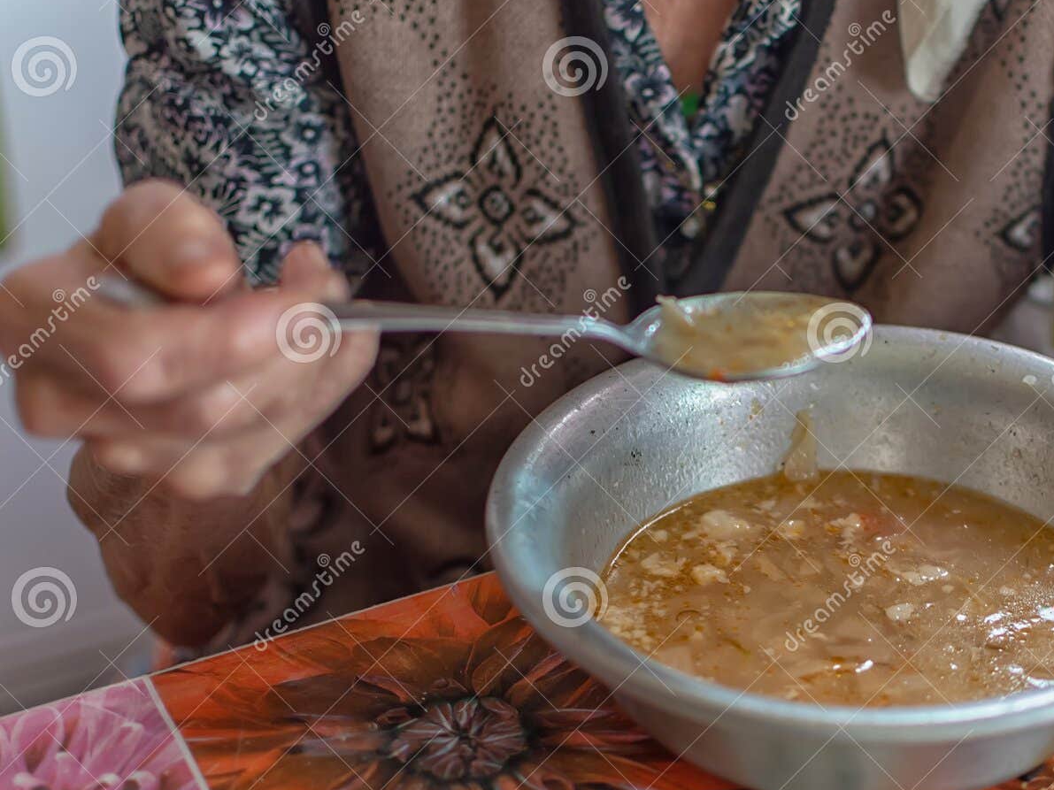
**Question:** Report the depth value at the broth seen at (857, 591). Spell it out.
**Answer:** Forty-nine centimetres

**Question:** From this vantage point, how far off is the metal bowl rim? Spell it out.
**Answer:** Forty-one centimetres

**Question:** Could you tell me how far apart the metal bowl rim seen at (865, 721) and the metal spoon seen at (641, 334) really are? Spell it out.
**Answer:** Sixteen centimetres

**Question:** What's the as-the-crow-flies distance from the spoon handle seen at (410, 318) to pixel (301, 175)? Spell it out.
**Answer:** Sixteen centimetres

